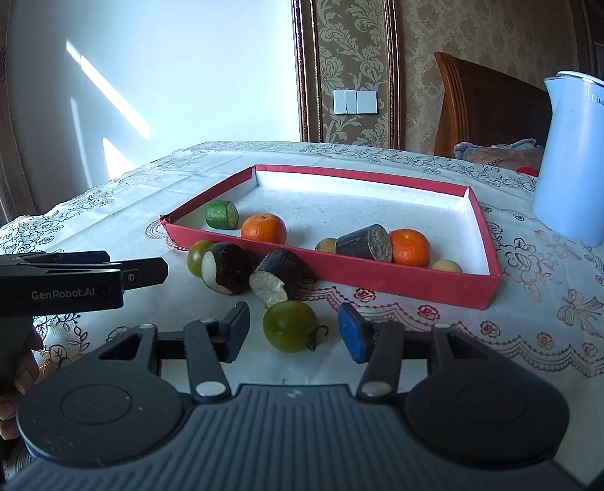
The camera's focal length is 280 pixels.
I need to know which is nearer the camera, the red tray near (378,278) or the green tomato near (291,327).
the green tomato
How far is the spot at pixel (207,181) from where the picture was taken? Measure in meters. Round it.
roughly 0.49 meters
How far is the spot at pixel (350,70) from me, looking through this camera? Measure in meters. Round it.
roughly 0.88 meters
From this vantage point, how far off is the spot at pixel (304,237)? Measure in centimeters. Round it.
roughly 30 centimeters
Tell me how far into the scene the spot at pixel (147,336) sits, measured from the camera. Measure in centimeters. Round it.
roughly 7 centimeters
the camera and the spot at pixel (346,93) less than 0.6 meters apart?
no
